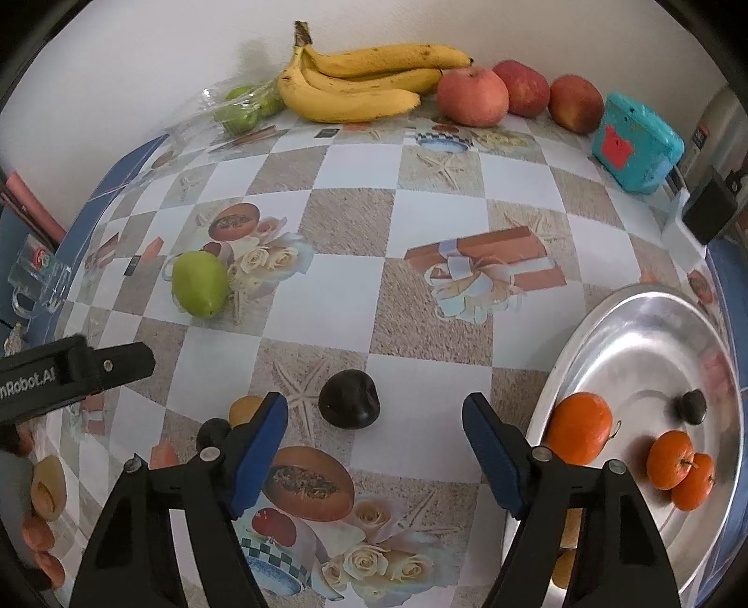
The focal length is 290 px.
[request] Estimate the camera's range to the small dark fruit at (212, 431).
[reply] ~126mm.
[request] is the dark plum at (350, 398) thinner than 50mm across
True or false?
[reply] True.
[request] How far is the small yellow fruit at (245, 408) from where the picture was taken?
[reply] ~127mm.
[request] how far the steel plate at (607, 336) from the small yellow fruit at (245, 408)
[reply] ~198mm.
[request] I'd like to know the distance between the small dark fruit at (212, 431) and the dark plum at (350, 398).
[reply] ~78mm.
